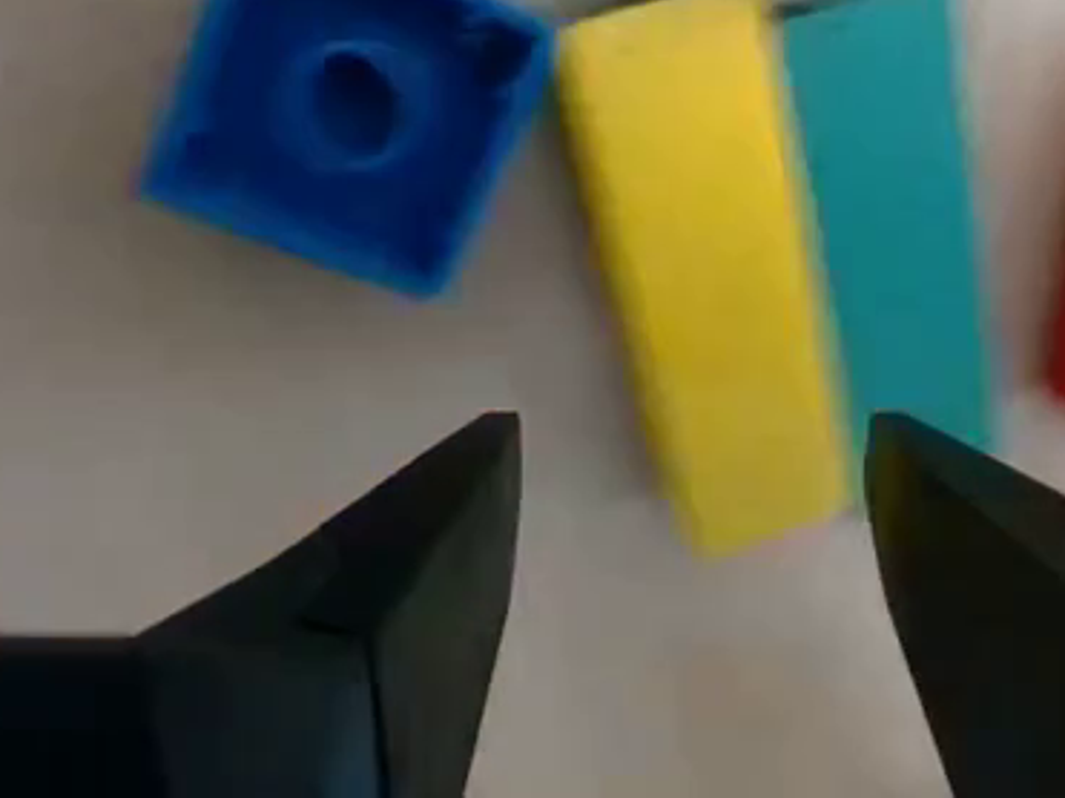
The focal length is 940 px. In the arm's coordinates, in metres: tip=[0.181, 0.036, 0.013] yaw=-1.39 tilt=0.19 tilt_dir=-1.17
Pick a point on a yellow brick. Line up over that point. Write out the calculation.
Yellow brick: pixel (707, 256)
Spot straight below the gripper: (672, 404)
Gap right in the image ≈ 0.004 m
Gap up in the image ≈ 0.020 m
Image right, in the arm's axes = (cos(yaw), sin(yaw)) = (cos(-1.39), sin(-1.39)) = (0.180, -0.984)
Image up, in the arm's axes = (-sin(yaw), cos(yaw)) = (0.984, 0.180)
Move = gap right · image right + gap up · image up = 0.004 · (0.180, -0.984) + 0.020 · (0.984, 0.180) = (0.020, 0.000) m
Goal = tip + move = (0.181, 0.036) + (0.020, 0.000) = (0.201, 0.036) m
Distance to move = √(0.020² + 0.000²) = 0.02000 m
Lined up before the move (within 0.02 m)? 0.02000 ≥ 0.02, so no
